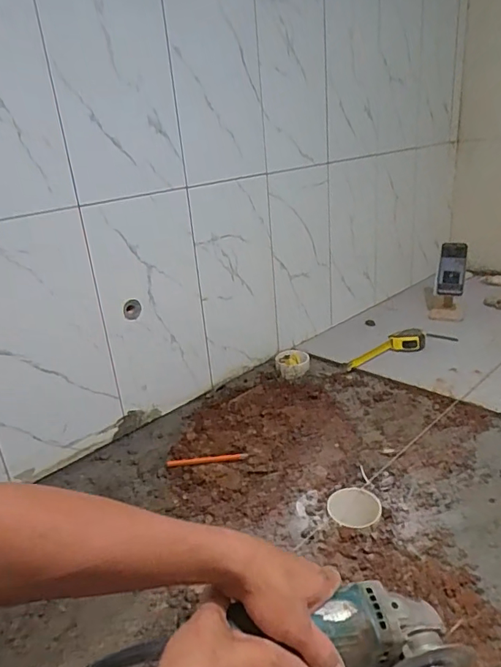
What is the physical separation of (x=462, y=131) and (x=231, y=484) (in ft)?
5.023

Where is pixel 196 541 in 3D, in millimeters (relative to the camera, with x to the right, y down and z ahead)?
(-43, 166, 387)

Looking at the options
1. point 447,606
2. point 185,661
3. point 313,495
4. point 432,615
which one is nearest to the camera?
point 185,661

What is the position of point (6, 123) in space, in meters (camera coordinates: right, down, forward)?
(-0.405, -0.349, 0.809)

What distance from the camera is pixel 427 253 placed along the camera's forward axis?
1.821 meters

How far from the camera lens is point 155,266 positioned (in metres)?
1.063

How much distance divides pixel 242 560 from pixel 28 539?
165 mm

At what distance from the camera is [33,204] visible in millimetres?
904

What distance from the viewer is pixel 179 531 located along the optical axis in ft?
1.276

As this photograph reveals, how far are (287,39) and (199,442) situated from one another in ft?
2.879

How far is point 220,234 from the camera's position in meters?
1.162

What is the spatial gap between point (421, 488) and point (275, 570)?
1.806ft

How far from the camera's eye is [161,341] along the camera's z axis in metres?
1.123

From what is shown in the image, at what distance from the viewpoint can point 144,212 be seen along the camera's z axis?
1009 mm

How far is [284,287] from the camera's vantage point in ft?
4.428

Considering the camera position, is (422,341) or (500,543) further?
(422,341)

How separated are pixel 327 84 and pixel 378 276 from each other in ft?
2.317

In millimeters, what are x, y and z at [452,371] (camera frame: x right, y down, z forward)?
(501, 94, 1212)

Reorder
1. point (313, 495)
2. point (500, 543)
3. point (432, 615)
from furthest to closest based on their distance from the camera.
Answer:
point (313, 495) → point (500, 543) → point (432, 615)

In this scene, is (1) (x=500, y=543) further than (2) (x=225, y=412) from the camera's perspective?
No

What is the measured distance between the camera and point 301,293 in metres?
1.428

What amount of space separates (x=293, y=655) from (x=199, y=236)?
884 millimetres

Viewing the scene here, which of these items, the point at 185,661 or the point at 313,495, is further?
the point at 313,495
